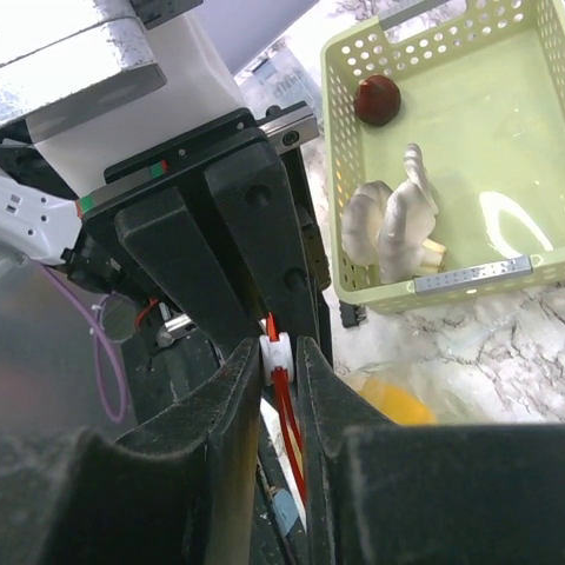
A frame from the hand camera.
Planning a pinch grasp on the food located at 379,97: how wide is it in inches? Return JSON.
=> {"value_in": 1.9}
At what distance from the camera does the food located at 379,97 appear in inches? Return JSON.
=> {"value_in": 18.5}
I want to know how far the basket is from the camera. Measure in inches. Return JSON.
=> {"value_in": 17.4}
